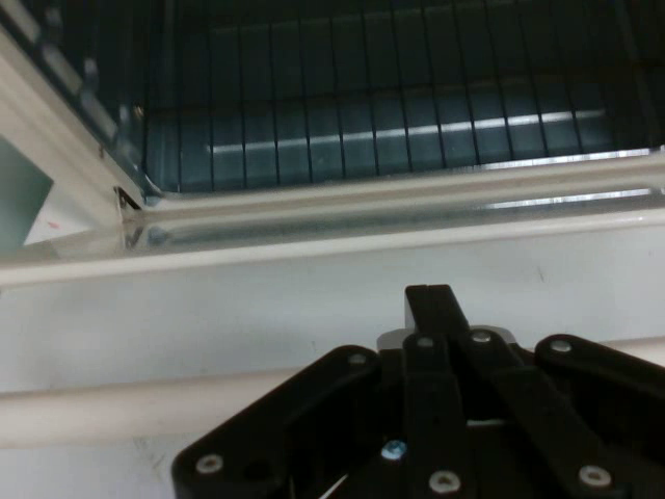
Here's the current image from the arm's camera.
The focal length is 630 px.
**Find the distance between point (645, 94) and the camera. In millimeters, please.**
466mm or so.

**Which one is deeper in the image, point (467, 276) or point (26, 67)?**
Point (467, 276) lies farther out.

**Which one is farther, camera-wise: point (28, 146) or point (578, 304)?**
Probably point (578, 304).

